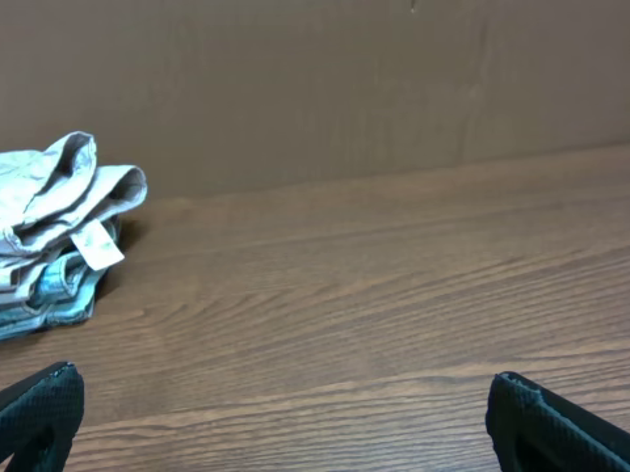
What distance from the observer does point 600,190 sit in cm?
56.3

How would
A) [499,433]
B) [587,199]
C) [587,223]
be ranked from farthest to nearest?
1. [587,199]
2. [587,223]
3. [499,433]

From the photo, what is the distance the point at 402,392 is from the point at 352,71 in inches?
16.14

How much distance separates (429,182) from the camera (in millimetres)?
608

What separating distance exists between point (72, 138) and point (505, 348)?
1.498 feet

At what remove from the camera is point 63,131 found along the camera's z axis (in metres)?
0.518

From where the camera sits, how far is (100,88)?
50.0 cm

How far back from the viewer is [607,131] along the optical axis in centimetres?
68.6

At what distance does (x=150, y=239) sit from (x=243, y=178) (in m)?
0.165

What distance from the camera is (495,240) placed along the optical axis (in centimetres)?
46.8

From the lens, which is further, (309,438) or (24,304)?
(24,304)

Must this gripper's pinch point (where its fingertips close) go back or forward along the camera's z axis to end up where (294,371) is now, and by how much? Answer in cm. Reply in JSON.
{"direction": "forward", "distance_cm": 22.1}

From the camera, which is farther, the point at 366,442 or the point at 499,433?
the point at 366,442

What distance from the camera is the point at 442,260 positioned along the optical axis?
439 millimetres

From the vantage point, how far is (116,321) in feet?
1.217

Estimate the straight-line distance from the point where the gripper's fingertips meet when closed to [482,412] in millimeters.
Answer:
235

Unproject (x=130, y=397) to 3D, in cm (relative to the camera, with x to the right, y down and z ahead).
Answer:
(-13.3, 11.7, 29.9)

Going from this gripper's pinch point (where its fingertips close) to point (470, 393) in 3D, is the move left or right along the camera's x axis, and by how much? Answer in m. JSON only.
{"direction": "right", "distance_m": 0.112}

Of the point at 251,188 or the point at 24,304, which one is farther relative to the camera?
the point at 251,188

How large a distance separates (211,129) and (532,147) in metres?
0.483

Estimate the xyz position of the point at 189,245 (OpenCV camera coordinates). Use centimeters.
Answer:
(-14.4, 1.1, 48.2)

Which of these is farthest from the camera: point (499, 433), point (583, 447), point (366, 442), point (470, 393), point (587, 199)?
point (587, 199)

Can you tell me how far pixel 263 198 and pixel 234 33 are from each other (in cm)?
20.9

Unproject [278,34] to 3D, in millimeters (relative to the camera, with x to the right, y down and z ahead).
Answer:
(-44, -242, 511)

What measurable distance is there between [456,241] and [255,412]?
0.288 meters

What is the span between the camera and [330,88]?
0.559 m

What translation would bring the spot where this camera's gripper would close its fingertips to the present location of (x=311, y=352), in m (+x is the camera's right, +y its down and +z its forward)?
(0.004, 0.057, 0.238)
